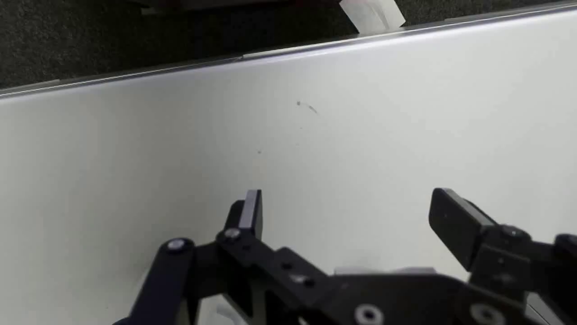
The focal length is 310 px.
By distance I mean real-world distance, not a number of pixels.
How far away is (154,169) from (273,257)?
0.738 ft

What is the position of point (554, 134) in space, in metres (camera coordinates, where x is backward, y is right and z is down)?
(-0.306, 0.268, -0.028)

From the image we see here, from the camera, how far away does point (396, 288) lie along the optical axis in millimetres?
80

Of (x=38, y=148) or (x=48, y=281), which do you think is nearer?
(x=38, y=148)

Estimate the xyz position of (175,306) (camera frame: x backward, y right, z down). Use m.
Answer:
(-0.080, -0.028, 0.037)

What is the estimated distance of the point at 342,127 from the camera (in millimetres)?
287

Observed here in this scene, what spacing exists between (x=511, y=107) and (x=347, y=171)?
0.17 metres

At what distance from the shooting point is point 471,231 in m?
0.12

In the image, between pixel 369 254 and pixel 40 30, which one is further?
pixel 40 30

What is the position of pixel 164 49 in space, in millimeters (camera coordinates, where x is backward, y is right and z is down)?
(-1056, -409, -385)

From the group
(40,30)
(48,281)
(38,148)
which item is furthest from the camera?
(40,30)

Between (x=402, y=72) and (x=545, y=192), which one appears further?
(x=545, y=192)

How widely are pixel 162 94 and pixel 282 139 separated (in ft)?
0.36

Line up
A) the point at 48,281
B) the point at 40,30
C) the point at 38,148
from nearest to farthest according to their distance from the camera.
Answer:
the point at 38,148 → the point at 48,281 → the point at 40,30

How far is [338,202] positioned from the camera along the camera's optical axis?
12.35 inches

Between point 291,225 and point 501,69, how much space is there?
0.24 metres

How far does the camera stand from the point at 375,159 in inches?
11.83

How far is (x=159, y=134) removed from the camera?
276 millimetres

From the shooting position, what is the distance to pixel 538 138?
30.7 centimetres

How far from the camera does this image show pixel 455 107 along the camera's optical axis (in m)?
0.29

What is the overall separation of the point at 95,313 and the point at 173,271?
0.33 meters

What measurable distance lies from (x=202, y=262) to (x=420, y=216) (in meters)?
0.28

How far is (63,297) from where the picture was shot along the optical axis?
0.33 metres
